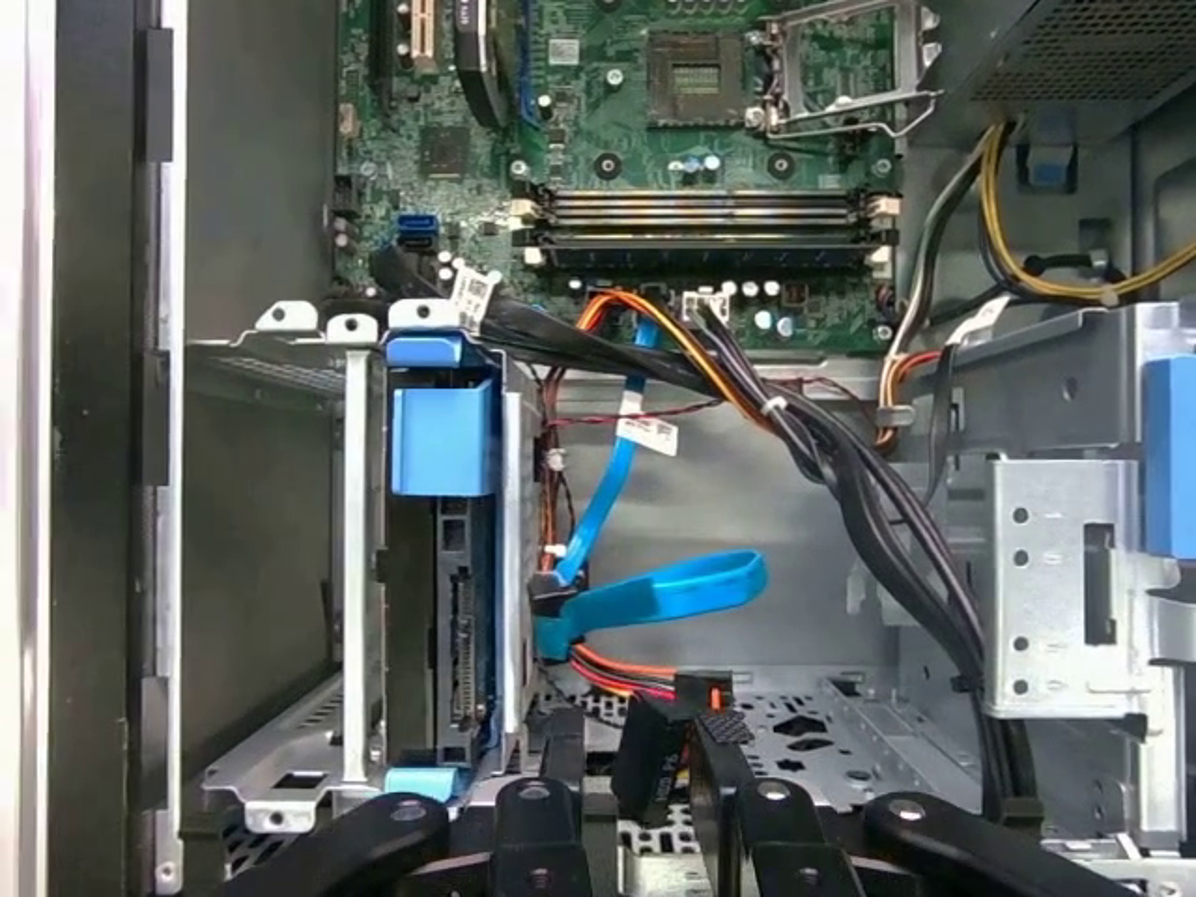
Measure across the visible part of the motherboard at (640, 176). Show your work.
Physical span ≈ 24.1 cm
Edges: (337, 176), (899, 176)
Span in the image = 899 - 337 = 562 px
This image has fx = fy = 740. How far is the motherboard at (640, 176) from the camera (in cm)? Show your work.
Distance from the camera = focal length * physical span / span in the image = 740 * 24.1 / 562 = 31.7 cm
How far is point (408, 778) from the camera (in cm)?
17.6
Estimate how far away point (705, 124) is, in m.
0.318
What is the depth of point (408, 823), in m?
0.109
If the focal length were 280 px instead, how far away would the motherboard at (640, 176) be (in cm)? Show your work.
Distance from the camera = focal length * physical span / span in the image = 280 * 24.1 / 562 = 12.0 cm
